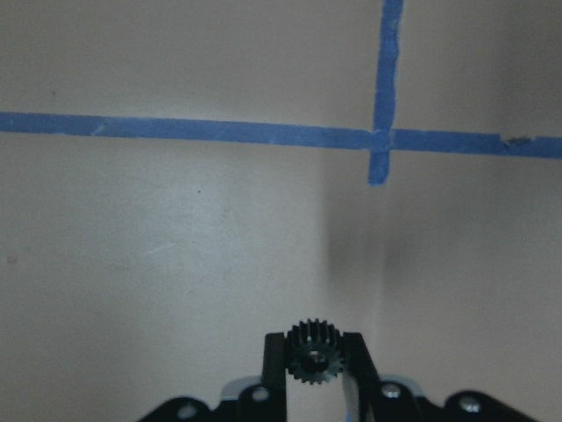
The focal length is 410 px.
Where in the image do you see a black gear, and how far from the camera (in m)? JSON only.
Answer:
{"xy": [314, 355], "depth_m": 0.149}

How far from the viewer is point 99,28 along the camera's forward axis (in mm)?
201

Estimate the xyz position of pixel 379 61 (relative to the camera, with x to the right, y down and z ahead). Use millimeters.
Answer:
(46, -70, 192)

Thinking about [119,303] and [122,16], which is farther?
[119,303]

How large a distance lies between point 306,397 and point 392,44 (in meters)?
0.185

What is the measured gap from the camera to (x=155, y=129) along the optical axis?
0.206 meters

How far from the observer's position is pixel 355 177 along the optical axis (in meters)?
0.202

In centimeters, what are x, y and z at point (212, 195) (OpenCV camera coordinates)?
(-3.5, -0.8, 20.9)

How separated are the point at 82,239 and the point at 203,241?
0.065 metres

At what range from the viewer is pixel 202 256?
0.214 m

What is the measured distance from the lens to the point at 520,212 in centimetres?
19.8

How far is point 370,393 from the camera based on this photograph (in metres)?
0.113

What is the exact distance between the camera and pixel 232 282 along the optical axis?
21.5 centimetres

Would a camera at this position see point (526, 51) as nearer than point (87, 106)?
Yes

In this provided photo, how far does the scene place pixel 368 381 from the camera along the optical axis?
4.75 inches

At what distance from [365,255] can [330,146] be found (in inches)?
2.25

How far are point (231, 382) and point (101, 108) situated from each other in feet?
0.488

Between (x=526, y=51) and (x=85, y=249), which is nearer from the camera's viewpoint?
(x=526, y=51)
